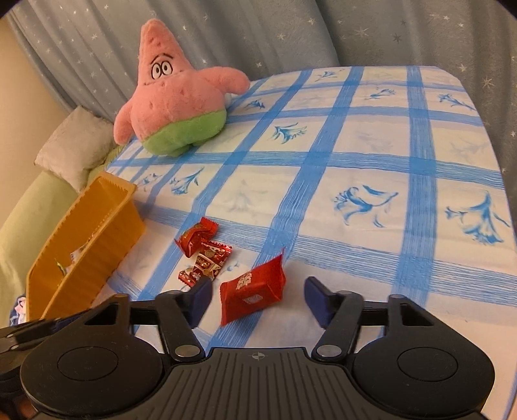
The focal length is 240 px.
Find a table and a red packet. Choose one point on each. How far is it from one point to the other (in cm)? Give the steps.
Table: pixel (371, 168), depth ~ 21.8 cm
Red packet: pixel (252, 292), depth ~ 16.3 cm
Offset in the image plane ~ 15.6 cm
Depth offset = 21.8 - 16.3 = 5.5 cm
Distance = sqrt(offset in the image plane**2 + depth offset**2) = sqrt(15.6**2 + 5.5**2) = 16.5 cm
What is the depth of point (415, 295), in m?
0.137
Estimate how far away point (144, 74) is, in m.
0.311
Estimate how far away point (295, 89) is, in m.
0.408
